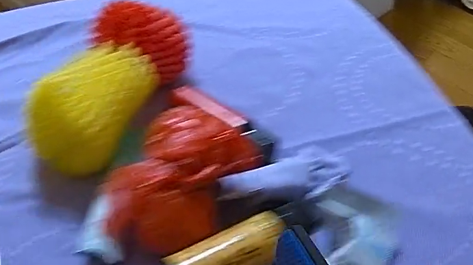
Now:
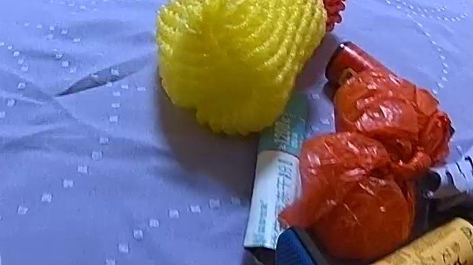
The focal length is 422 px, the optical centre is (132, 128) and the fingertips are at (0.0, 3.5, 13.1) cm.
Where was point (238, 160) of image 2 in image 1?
[85, 193]
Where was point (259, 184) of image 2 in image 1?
[93, 209]
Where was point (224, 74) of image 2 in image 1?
[59, 134]
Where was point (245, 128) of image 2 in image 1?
[85, 169]
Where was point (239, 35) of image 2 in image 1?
[59, 105]
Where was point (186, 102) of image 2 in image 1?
[47, 157]
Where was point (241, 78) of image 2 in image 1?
[68, 135]
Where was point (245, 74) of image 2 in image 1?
[69, 132]
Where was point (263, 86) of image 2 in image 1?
[82, 138]
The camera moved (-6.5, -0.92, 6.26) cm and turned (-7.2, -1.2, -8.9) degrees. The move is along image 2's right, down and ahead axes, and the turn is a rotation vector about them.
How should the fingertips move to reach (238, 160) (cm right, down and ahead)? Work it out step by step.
In image 1: (85, 193)
Lens distortion: small
With the camera's turn undone = (85, 193) rotated by (7.2, 1.2, 8.9) degrees = (89, 132)
Disparity in x = 89 - 238 = -149 px
Pixels from centre = 89 - 132 = -43 px
Depth = (focal length * move right - pixels from centre * move ahead) / disparity = (422 * (-6.5) - (-43) * 6.26) / (-149) = (-2743 - (-269.18)) / (-149) = -2473.82 / (-149) = 16.6 cm
Right of the camera = (x - centre x) * depth / focal length = (238 - 132) * 16.6 / 422 = 4.2 cm
Down from the camera = (y - centre y) * depth / focal length = (160 - 128) * 16.6 / 422 = 1.3 cm
Offset = (right, down, depth) - fingertips = (4.2, 1.3, 16.6) - (0.0, 3.5, 13.1) = (4.2, -2.2, 3.5) cm
Would closing now pinch that exact spot? no
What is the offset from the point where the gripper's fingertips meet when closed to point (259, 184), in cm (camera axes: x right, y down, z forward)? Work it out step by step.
In image 1: (93, 209)
Lens distortion: small
With the camera's turn undone = (93, 209) rotated by (7.2, 1.2, 8.9) degrees = (95, 149)
Disparity in x = 95 - 259 = -164 px
Pixels from centre = 95 - 132 = -37 px
Depth = (focal length * move right - pixels from centre * move ahead) / disparity = (422 * (-6.5) - (-37) * 6.26) / (-164) = (-2743 - (-231.62)) / (-164) = -2511.38 / (-164) = 15.3 cm
Right of the camera ~ 4.8 cm
Down from the camera ~ 2.1 cm
Offset = (right, down, depth) - fingertips = (4.8, 2.1, 15.3) - (0.0, 3.5, 13.1) = (4.8, -1.4, 2.2) cm
Would closing now pinch that exact spot? no
